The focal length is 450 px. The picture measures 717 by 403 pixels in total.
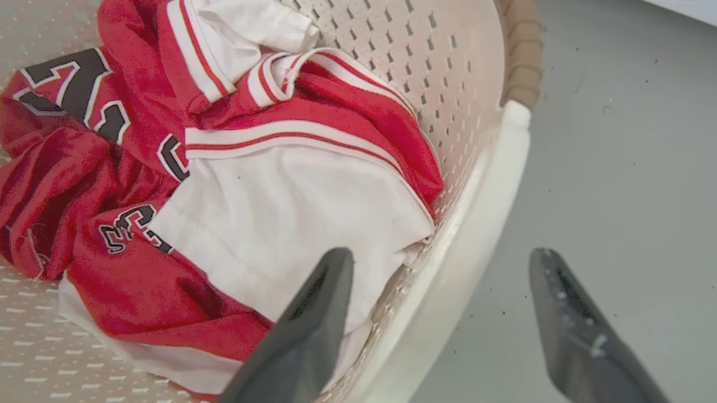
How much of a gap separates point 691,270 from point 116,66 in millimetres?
396

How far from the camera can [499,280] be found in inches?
11.03

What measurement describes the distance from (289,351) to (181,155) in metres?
0.236

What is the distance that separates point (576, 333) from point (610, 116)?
10.76 inches

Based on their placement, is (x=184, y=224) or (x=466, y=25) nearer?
(x=466, y=25)

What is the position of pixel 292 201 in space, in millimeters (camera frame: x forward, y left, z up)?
(263, 36, 0)

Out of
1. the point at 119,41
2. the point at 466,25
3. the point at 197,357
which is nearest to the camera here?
the point at 466,25

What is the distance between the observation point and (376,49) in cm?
26.6

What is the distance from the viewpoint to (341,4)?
257mm

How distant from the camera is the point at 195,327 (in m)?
0.248

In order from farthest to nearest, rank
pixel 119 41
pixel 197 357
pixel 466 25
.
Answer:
pixel 119 41 > pixel 197 357 > pixel 466 25

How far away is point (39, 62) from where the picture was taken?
32.1 centimetres

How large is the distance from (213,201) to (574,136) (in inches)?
9.29

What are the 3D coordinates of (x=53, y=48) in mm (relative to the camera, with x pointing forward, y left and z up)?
(321, 192, 97)

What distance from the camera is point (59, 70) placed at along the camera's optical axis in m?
0.307

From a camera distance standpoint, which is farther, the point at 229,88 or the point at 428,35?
the point at 229,88

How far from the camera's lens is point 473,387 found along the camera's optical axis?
26.6cm

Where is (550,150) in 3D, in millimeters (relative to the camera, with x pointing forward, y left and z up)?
(298, -132, 36)

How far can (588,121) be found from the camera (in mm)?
298

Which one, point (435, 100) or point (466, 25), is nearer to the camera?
point (466, 25)

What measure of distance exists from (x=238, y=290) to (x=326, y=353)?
172 mm

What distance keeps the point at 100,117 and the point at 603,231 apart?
32.6 cm

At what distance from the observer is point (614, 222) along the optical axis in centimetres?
27.8
